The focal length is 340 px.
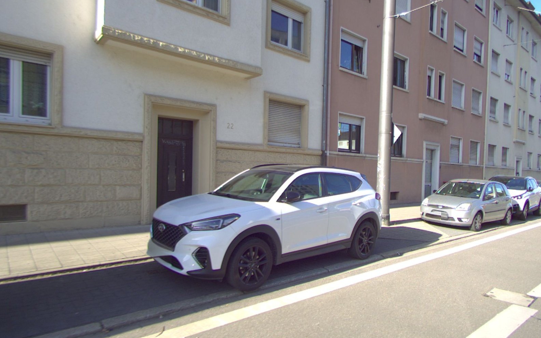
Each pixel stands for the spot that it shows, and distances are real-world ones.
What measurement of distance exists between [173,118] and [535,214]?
14.9 meters

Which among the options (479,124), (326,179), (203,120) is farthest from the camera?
(479,124)

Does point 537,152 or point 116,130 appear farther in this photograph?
point 537,152

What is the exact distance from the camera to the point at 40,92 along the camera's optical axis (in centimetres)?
731

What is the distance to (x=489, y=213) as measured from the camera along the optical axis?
10.2m

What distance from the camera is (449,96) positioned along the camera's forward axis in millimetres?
18156

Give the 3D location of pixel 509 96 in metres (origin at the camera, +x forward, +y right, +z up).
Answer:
(24.64, 17.46, 5.08)

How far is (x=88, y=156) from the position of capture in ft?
24.5

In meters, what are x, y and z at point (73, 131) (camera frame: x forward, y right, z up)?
(7.22, -4.16, 0.76)

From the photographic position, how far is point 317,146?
12057 millimetres

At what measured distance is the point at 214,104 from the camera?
9.36 meters

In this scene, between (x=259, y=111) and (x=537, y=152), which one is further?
(x=537, y=152)

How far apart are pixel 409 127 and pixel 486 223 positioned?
615cm

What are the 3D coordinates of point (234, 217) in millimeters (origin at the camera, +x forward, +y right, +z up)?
(4295, -455, -592)

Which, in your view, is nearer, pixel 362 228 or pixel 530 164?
pixel 362 228

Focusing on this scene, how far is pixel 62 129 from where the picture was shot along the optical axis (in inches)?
279

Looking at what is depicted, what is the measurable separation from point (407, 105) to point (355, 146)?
3.84m

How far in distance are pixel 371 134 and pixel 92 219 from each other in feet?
35.1

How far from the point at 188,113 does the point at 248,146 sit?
198 centimetres

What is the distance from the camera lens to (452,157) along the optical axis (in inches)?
762

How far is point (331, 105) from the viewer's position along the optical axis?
12.5 metres

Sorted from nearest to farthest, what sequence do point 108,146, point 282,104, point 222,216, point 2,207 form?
point 222,216 → point 2,207 → point 108,146 → point 282,104

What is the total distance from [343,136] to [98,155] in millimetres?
9198
